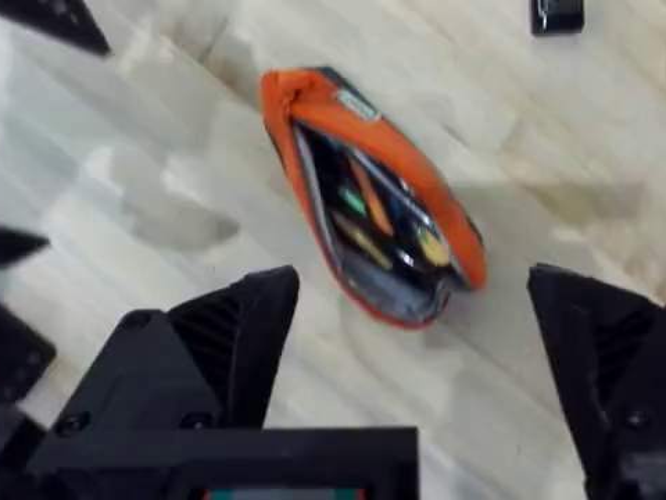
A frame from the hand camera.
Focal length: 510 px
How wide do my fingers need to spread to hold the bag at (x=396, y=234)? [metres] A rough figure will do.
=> 0.10 metres wide.
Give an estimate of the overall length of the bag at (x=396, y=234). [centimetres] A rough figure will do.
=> Around 21 centimetres long.
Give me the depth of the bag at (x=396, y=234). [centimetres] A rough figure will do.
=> The bag at (x=396, y=234) sits about 40 centimetres away.
